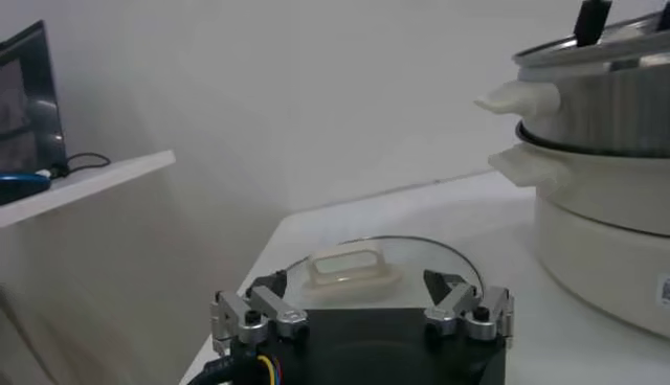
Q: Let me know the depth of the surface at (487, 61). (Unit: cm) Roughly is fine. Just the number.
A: 61
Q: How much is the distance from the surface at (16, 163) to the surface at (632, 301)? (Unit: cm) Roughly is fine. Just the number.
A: 92
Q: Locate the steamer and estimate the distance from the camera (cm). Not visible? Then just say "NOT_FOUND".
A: (607, 158), 23 centimeters
